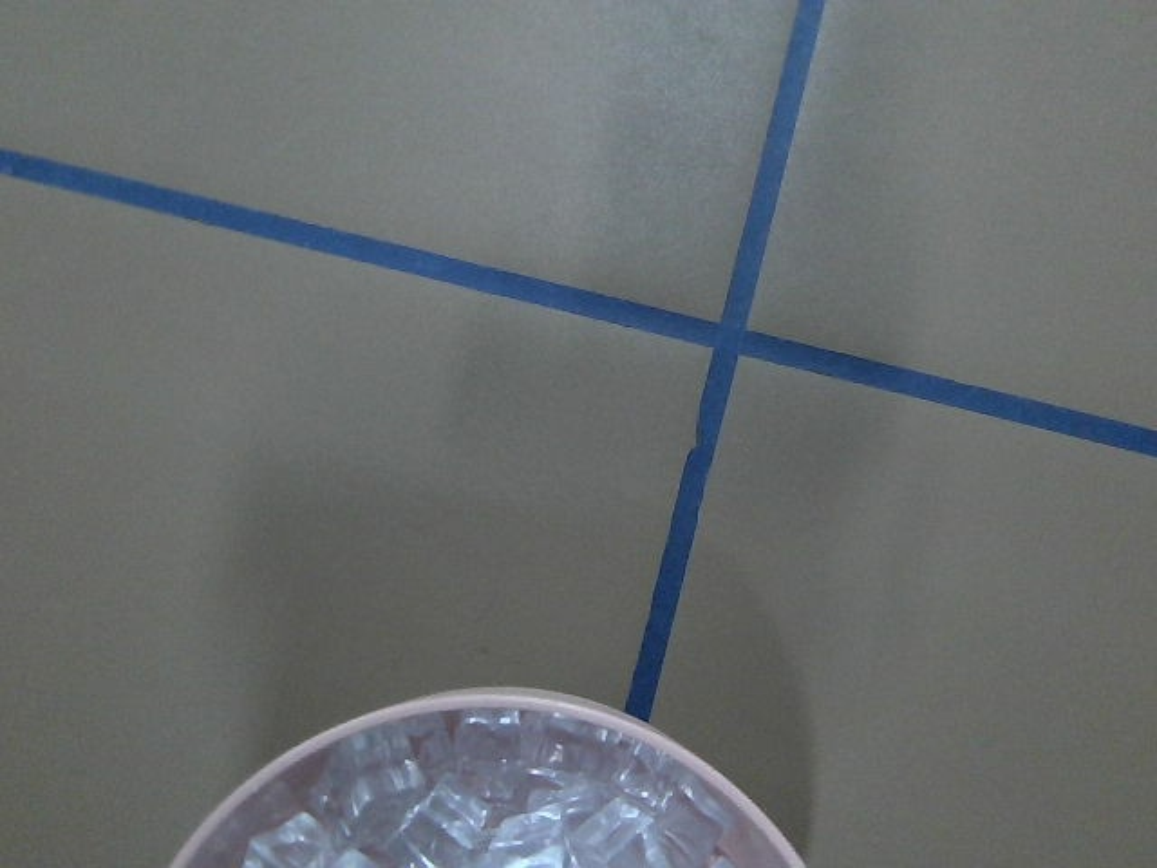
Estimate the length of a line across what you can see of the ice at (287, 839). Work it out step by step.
Real size ≈ 2.4 cm
Opposite edges: (252, 839), (329, 839)
Size in pixels = 329 - 252 = 77 px
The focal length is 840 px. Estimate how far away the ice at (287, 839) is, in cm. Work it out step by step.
Depth = focal length · real size / size in pixels = 840 · 2.4 / 77 = 26.2 cm
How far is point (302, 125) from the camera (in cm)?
32.8
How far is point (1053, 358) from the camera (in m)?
0.323
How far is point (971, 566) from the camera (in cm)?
32.0
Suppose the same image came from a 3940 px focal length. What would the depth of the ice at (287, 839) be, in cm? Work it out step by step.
Depth = focal length · real size / size in pixels = 3940 · 2.4 / 77 = 122.8 cm
